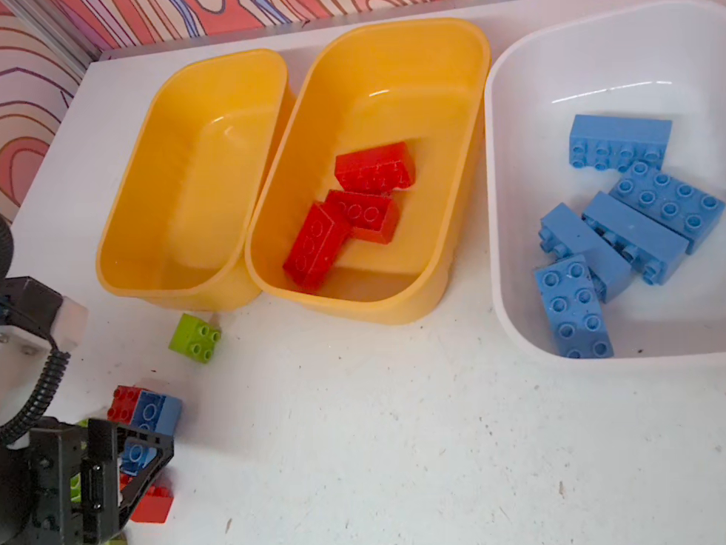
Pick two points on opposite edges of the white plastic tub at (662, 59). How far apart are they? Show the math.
Actual size ~ 23.6 cm
Opposite edges: (634, 7), (664, 364)
Apparent size = sqrt((664 - 634)**2 + (364 - 7)**2) = 358 px
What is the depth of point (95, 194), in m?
0.606
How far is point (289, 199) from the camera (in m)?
0.431
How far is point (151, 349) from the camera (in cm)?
47.9
